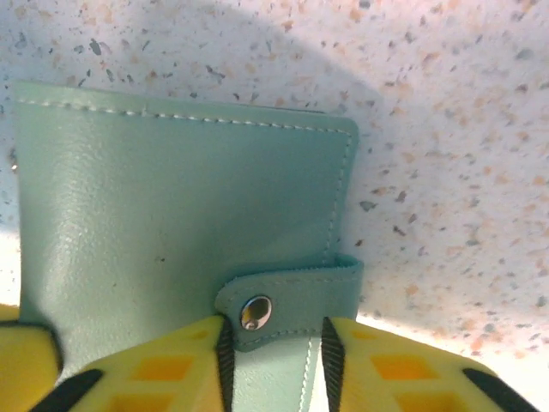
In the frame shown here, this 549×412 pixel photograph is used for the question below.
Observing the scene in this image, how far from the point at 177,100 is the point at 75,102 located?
22mm

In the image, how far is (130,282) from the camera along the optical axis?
0.09m

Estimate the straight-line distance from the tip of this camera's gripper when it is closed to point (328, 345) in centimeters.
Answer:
1.4

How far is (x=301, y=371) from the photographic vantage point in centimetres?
10.7

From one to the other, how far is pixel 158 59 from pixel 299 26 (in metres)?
0.04

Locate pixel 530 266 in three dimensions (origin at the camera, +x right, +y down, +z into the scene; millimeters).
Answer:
(73, 16, 95)

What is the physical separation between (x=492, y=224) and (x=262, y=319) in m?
0.07

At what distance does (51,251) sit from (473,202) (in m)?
0.11

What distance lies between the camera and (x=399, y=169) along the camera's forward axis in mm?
96

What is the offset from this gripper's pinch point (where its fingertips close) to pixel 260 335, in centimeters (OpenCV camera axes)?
(-0.6, 0.2, 0.4)

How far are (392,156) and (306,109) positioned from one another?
28mm

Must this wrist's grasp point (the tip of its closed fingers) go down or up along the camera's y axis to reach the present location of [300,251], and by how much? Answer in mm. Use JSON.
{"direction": "up", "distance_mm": 22}

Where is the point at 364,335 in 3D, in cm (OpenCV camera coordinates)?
(2.1, 2.9, 7.8)

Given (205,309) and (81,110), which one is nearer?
(81,110)

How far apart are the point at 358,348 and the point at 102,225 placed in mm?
67

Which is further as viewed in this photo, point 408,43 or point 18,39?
point 18,39

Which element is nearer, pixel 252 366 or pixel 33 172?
pixel 33 172

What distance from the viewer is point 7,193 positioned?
0.12 meters

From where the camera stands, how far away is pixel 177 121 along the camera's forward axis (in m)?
0.08

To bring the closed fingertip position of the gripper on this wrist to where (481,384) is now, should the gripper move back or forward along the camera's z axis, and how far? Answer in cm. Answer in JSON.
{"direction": "back", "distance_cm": 3.5}

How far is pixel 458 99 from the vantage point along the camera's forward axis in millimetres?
89

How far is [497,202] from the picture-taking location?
93mm

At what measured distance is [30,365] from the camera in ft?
0.24

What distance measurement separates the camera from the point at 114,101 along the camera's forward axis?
7.7 centimetres

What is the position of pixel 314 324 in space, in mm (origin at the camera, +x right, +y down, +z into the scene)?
(12, 35, 101)
